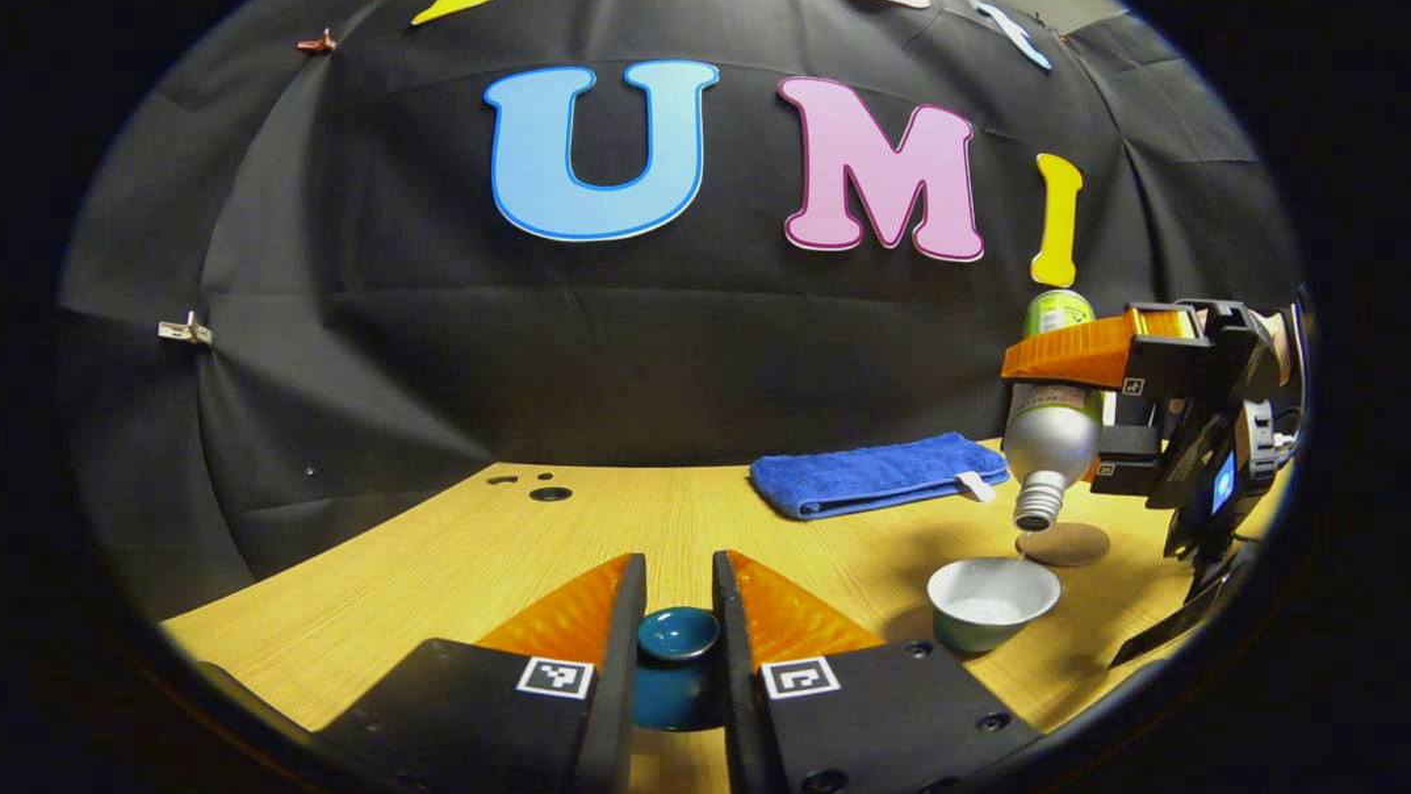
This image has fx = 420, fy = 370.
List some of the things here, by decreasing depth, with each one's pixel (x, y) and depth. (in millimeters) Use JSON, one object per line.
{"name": "pink letter M", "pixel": [842, 141], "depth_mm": 496}
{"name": "blue letter U", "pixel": [535, 186], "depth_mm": 486}
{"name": "blue towel", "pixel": [841, 483], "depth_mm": 454}

